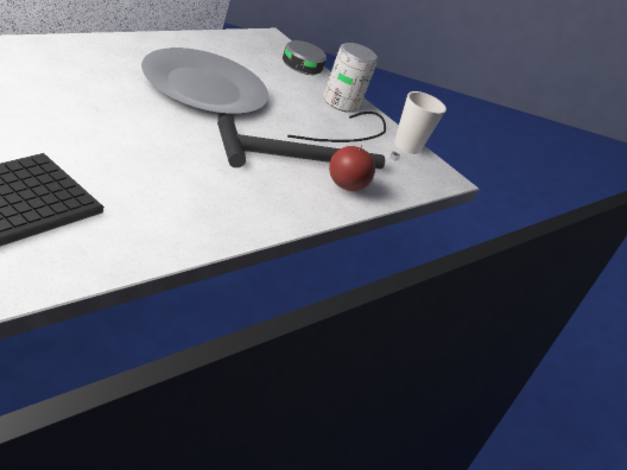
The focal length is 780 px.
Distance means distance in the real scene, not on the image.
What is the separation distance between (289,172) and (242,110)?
0.513ft

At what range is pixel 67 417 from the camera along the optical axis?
53.3 cm

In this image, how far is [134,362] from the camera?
2027mm

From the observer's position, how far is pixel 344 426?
91.4 centimetres

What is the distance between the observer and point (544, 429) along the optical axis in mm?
2311

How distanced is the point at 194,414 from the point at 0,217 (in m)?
0.408

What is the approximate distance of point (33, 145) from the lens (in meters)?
1.071

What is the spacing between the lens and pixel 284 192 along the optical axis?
1.173 m

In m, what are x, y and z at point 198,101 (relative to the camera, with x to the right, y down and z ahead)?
(-0.192, -0.224, 1.306)

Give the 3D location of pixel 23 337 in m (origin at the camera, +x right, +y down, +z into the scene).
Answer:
(-0.733, 0.259, 1.979)

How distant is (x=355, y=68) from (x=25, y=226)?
702mm

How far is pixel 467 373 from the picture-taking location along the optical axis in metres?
1.112

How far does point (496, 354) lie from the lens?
1.153 meters

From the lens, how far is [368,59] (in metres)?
1.402

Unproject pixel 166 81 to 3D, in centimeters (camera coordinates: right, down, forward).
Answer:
(-24.9, -26.2, 132.4)

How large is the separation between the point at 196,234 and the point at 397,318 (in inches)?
13.27
